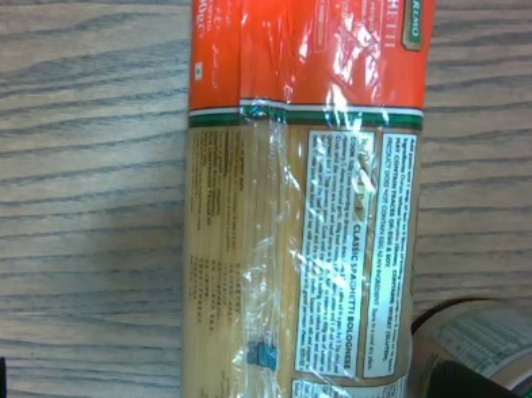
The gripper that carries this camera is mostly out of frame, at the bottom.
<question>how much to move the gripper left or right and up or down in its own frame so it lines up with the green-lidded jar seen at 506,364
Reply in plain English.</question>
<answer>The gripper should go 87 millimeters right and 24 millimeters down.</answer>
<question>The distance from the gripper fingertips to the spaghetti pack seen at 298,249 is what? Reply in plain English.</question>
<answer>About 53 millimeters.</answer>
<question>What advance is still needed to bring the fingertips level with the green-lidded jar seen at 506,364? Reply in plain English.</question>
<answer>31 millimeters along the approach axis.</answer>
